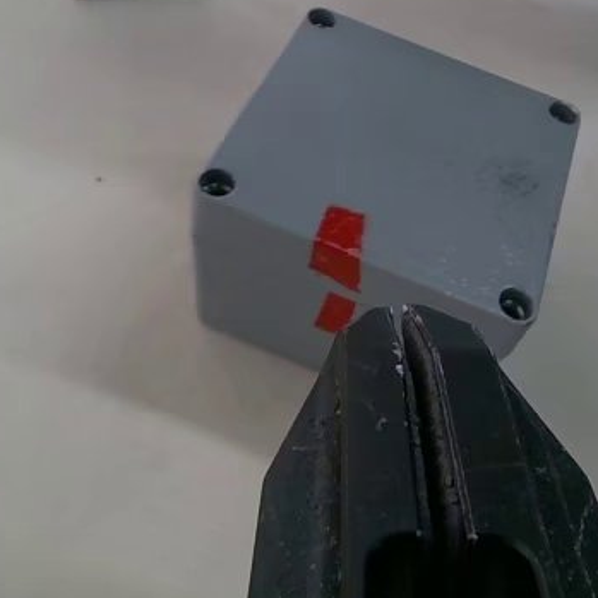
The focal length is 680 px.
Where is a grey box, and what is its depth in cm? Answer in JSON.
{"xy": [365, 122], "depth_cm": 15.7}
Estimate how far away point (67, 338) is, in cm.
17.6
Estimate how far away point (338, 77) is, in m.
0.164
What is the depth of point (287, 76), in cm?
16.1
